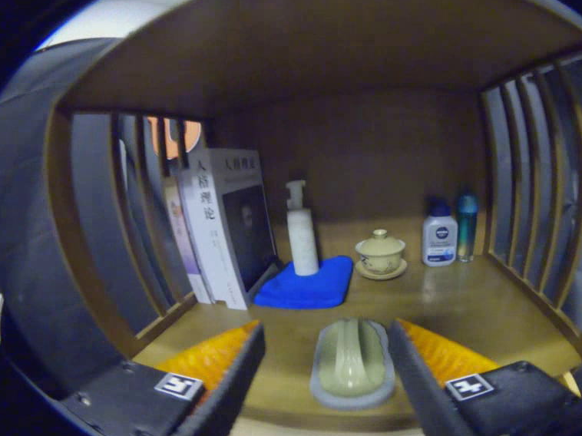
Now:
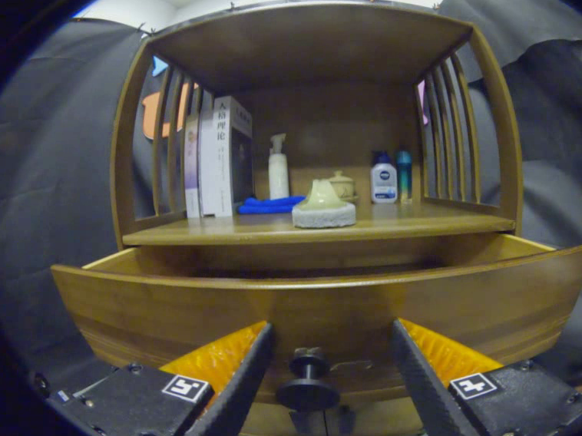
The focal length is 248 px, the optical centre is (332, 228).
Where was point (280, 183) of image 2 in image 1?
[305, 251]
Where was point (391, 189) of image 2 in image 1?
[449, 249]
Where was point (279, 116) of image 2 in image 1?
[297, 145]
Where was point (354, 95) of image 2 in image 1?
[397, 111]
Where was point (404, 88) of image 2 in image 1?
[468, 97]
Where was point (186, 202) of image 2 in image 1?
[191, 286]
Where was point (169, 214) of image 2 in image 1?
[174, 309]
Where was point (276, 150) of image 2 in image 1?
[296, 203]
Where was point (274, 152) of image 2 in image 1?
[293, 206]
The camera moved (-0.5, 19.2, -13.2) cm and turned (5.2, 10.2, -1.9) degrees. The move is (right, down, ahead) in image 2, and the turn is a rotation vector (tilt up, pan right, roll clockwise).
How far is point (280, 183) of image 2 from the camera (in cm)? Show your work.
Match in image 1: (305, 251)
Lens distortion: too large to triangulate
Depth by eye ≈ 53.8 cm
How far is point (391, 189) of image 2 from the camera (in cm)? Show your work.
Match in image 1: (449, 249)
Lens distortion: too large to triangulate
Depth by eye ≈ 56.3 cm
